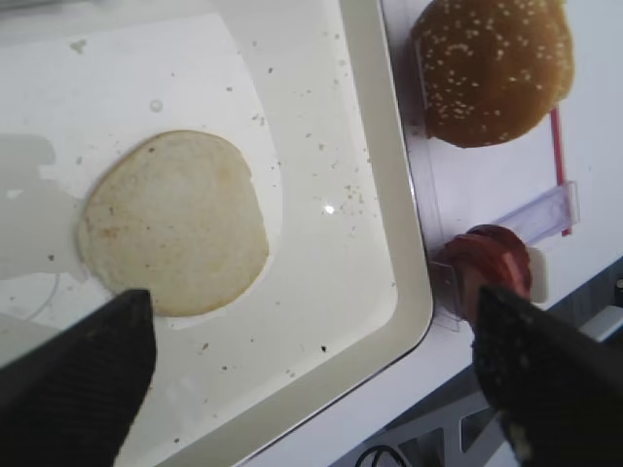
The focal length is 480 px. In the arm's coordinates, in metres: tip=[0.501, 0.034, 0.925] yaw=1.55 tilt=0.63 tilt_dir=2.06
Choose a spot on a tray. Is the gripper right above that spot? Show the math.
Tray: pixel (104, 75)
Going straight down, the gripper lands at: (164, 251)
Gap right in the image ≈ -0.024 m
Gap up in the image ≈ 0.081 m
Image right, in the arm's axes = (cos(yaw), sin(yaw)) = (cos(1.55), sin(1.55)) = (0.021, 1.000)
Image up, in the arm's axes = (-sin(yaw), cos(yaw)) = (-1.000, 0.021)
Move = gap right * image right + gap up * image up = -0.024 * (0.021, 1.000) + 0.081 * (-1.000, 0.021) = (-0.082, -0.022) m
Goal = tip + move = (0.501, 0.034) + (-0.082, -0.022) = (0.419, 0.012) m
Distance to move = sqrt((-0.082)^2 + (-0.022)^2) = 0.085 m
Lined up (within 0.02 m)? 0.085 >= 0.02, so no
